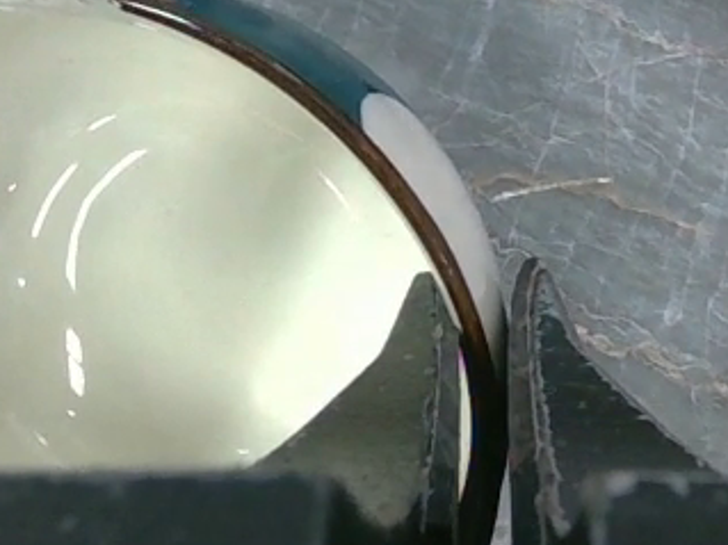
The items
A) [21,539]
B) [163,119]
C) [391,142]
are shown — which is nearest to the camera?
[21,539]

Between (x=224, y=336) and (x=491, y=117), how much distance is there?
0.132 metres

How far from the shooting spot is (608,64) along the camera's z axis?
0.888 feet

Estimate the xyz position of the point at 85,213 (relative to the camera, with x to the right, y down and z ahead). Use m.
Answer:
(-0.044, -0.010, 0.165)

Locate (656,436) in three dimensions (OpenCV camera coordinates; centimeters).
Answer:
(2.5, 1.4, 8.4)

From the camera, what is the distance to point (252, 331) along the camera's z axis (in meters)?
0.169

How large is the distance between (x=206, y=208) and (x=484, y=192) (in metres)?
0.128

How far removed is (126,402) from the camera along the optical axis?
176 millimetres

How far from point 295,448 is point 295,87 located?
46 mm

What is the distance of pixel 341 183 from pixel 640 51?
150mm

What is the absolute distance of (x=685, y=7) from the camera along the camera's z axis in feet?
0.878

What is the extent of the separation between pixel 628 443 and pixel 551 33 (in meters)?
0.211

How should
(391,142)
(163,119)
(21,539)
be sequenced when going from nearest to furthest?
(21,539) < (391,142) < (163,119)

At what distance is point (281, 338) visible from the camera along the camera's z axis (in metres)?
0.167

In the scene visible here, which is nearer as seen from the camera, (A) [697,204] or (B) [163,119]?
(B) [163,119]

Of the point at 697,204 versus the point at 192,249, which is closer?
the point at 192,249

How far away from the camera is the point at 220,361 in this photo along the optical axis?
6.75 inches

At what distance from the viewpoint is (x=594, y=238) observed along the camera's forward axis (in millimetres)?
270

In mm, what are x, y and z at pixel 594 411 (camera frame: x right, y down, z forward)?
(21, 13, 90)

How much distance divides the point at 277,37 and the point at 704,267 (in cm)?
17.9

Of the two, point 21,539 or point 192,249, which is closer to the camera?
point 21,539

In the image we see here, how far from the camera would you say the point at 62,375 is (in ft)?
0.575

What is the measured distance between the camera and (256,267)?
164 mm
